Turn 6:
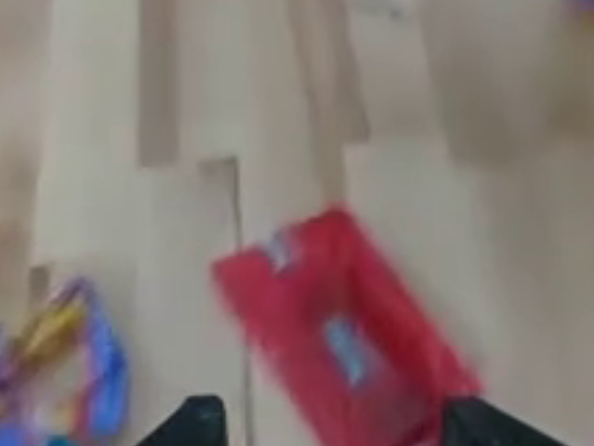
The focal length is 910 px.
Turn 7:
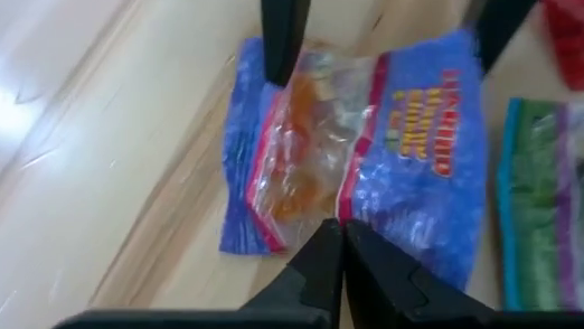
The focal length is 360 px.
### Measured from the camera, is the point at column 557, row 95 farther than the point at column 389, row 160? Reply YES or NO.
YES.

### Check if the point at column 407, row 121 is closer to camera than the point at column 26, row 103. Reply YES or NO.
YES.

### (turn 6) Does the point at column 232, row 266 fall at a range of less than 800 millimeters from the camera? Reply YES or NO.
YES.

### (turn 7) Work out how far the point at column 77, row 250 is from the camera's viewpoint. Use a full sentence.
In camera coordinates, the point at column 77, row 250 has a depth of 119 millimeters.

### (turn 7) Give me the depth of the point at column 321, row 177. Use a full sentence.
The point at column 321, row 177 sits 113 millimeters from the camera.

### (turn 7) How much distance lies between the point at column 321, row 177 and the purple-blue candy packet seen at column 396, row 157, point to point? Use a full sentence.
The point at column 321, row 177 and the purple-blue candy packet seen at column 396, row 157 are 25 millimeters apart.

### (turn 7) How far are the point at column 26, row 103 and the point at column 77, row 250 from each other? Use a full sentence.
Going straight from the point at column 26, row 103 to the point at column 77, row 250 covers 65 millimeters.

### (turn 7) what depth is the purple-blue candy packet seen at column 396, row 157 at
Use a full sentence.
The camera sees the purple-blue candy packet seen at column 396, row 157 at a depth of 100 millimeters.

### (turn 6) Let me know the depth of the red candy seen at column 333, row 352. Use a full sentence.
Along the camera's viewing axis, the red candy seen at column 333, row 352 is 325 millimeters out.

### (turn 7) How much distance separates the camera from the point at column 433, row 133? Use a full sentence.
The distance from the camera to the point at column 433, row 133 comes out to 95 millimeters.

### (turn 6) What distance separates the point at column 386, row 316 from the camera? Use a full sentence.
Seen from the camera, the point at column 386, row 316 lies at a depth of 333 millimeters.

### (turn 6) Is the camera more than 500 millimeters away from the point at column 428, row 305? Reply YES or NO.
NO.

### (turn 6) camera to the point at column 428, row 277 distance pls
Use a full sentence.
The camera sees the point at column 428, row 277 at a depth of 347 millimeters.

